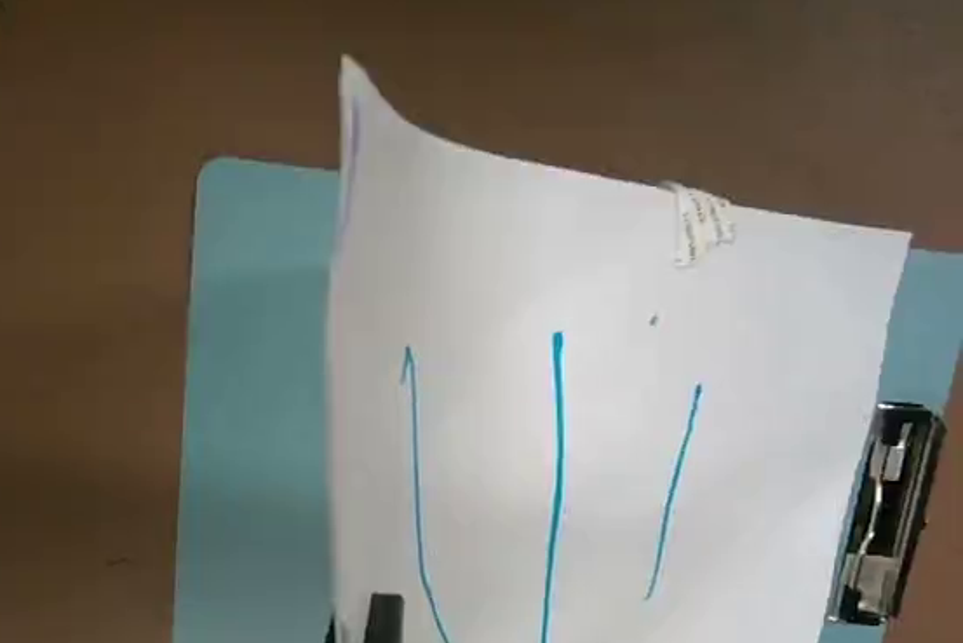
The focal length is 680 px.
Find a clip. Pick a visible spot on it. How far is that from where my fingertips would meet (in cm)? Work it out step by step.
Where the fingertips would meet: pixel (373, 631), depth ~ 15.6 cm
Clip: pixel (887, 514), depth ~ 28.7 cm
Ahead = object depth - fingertip depth = 28.7 - 15.6 = 13.1 cm
Right of the fingertips ~ 21.3 cm
Down from the fingertips ~ -0.7 cm
Total distance = sqrt(ahead**2 + right**2 + down**2) = sqrt(13.1**2 + 21.3**2 + (-0.7)**2) = 25.0 cm
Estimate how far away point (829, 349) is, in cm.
27.2
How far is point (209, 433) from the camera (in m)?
0.261
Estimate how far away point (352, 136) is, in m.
0.239
